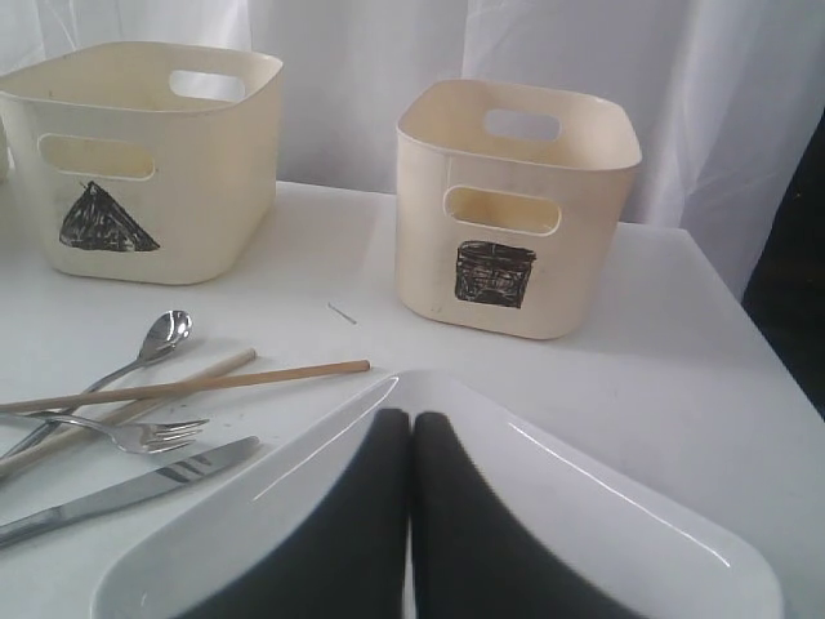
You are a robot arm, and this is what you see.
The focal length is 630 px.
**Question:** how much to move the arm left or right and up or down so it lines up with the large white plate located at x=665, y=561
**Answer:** right: 12.6 cm, down: 16.4 cm

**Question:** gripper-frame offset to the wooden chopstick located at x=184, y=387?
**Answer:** left: 13.9 cm, down: 13.0 cm, forward: 25.4 cm

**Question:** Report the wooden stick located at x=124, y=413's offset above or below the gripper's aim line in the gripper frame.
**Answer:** down: 13.5 cm

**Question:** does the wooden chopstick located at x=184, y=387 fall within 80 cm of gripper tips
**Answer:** yes

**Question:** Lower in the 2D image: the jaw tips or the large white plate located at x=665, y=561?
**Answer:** the large white plate located at x=665, y=561

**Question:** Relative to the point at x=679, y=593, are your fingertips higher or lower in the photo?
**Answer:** higher

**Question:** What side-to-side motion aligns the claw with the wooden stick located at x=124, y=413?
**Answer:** left: 16.9 cm

